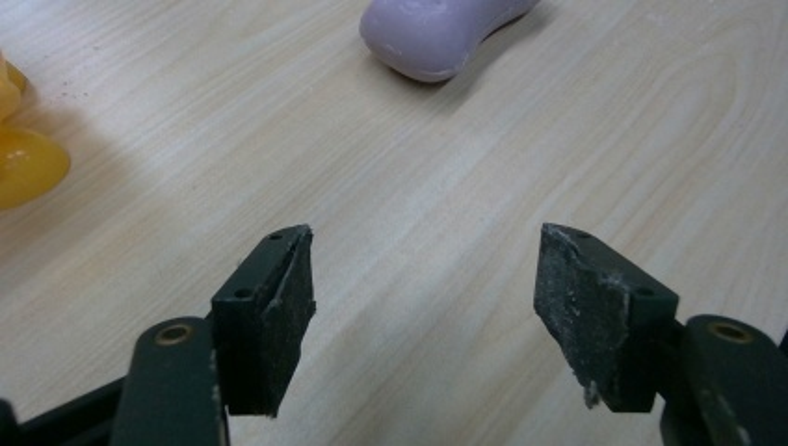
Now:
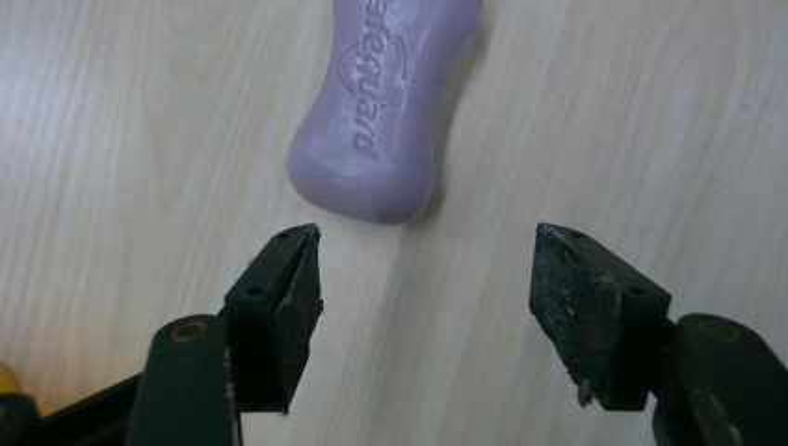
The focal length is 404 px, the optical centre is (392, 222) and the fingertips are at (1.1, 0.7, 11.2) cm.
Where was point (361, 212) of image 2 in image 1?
[411, 46]
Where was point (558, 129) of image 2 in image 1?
[580, 89]
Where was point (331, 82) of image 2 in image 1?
out of view
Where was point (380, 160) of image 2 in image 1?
[440, 5]
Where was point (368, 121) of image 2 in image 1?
out of view
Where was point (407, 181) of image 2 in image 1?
[454, 30]
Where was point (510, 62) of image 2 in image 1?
[556, 41]
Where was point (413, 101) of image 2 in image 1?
out of view
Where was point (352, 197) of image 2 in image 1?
[408, 24]
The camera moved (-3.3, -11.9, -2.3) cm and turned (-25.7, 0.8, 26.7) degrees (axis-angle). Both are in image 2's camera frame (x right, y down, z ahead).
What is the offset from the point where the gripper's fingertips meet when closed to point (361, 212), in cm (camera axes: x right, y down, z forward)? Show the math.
Same point in image 1: (411, 46)
Lens distortion: small
Without the rotation = (411, 46) rotated by (25.7, -0.8, -26.7) degrees = (245, -220)
Disparity in y = -220 − 212 = -432 px
Pixels from centre = -220 − 222 = -442 px
Depth = (focal length × move down − pixels from centre × move ahead) / disparity = (404 × (-11.9) − (-442) × (-2.3)) / (-432) = (-4807.6 − 1016.6) / (-432) = -5824.2 / (-432) = 13.5 cm
Right of the camera = (x − centre x) × depth / focal length = (361 − 392) × 13.5 / 404 = -1.0 cm
Down from the camera = (y − centre y) × depth / focal length = (212 − 222) × 13.5 / 404 = -0.3 cm
Offset = (right, down, depth) − fingertips = (-1.0, -0.3, 13.5) − (1.1, 0.7, 11.2) = (-2.1, -1.0, 2.3) cm
Between the fingers? no
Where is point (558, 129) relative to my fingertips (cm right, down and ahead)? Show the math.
Same point in image 1: (580, 89)
Lens distortion: small
Without the rotation = (580, 89) rotated by (25.7, -0.8, -26.7) degrees = (482, -270)
Disparity in y = -270 − 129 = -399 px
Pixels from centre = -270 − 222 = -492 px
Depth = (focal length × move down − pixels from centre × move ahead) / disparity = (404 × (-11.9) − (-492) × (-2.3)) / (-399) = (-4807.6 − 1131.6) / (-399) = -5939.2 / (-399) = 14.9 cm
Right of the camera = (x − centre x) × depth / focal length = (558 − 392) × 14.9 / 404 = 6.1 cm
Down from the camera = (y − centre y) × depth / focal length = (129 − 222) × 14.9 / 404 = -3.4 cm
Offset = (right, down, depth) − fingertips = (6.1, -3.4, 14.9) − (1.1, 0.7, 11.2) = (5.0, -4.1, 3.7) cm
Between the fingers? no
